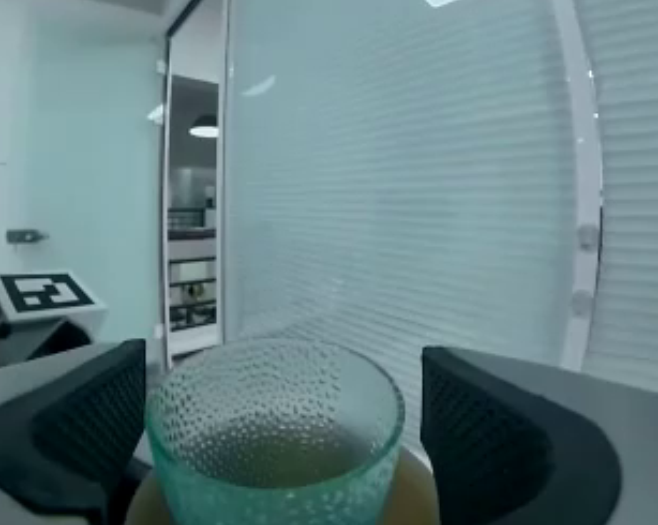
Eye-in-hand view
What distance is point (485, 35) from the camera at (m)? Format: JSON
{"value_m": 0.466}
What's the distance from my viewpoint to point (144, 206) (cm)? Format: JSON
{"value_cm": 166.0}
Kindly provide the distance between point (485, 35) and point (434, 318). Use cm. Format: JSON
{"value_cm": 53.1}
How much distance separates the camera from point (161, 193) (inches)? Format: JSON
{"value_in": 67.5}
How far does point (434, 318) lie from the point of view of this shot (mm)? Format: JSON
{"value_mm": 645}
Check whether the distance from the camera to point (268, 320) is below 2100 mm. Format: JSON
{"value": true}
